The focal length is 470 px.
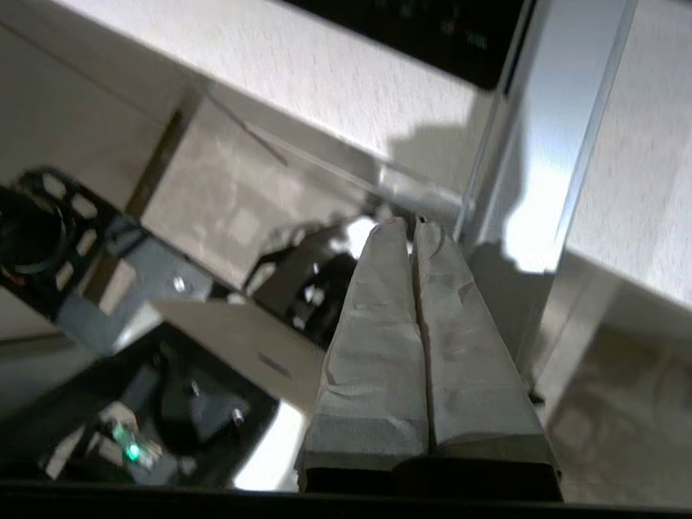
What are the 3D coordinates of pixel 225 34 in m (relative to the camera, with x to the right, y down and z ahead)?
(-0.122, -0.227, 0.466)

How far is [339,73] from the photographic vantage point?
44.5 centimetres

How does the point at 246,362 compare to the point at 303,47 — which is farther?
the point at 303,47

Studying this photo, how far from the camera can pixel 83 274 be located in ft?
1.782

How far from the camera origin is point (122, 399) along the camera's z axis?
0.269m

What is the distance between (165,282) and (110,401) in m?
0.286

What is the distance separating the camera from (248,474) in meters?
0.276

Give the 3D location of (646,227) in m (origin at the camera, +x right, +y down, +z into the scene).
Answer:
(0.273, -0.029, 0.406)

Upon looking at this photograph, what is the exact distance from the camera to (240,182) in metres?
1.345

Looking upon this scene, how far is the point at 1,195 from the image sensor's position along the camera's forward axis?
477 mm

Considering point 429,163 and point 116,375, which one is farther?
point 429,163

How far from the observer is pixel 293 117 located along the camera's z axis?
1.483ft

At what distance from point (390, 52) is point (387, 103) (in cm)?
5.0

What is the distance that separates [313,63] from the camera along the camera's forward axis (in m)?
0.450

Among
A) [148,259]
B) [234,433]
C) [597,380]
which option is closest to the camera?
[234,433]

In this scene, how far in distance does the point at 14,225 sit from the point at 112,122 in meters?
0.739

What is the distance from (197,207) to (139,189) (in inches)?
6.41

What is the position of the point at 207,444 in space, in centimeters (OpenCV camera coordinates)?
(-7.8, 10.4, 26.1)

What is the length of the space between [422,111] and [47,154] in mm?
920

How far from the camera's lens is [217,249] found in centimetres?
136.3

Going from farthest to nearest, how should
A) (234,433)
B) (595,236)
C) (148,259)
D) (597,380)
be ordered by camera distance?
(597,380), (148,259), (595,236), (234,433)

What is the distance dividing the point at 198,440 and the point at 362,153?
11.80 inches
